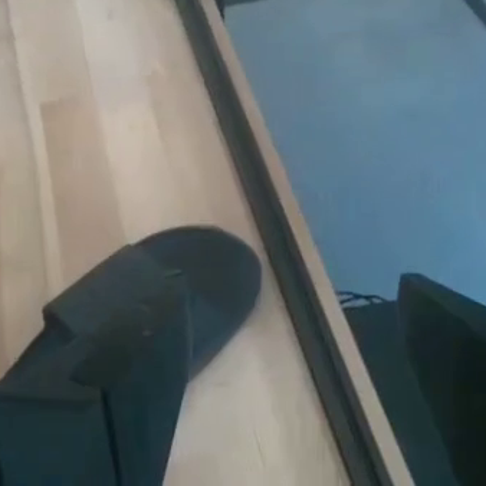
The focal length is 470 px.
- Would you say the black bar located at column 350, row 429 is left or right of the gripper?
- right
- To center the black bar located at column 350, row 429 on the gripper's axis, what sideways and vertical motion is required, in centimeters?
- 5.6 cm to the right and 16.7 cm down
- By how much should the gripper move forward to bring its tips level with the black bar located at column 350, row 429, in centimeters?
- 13.5 cm
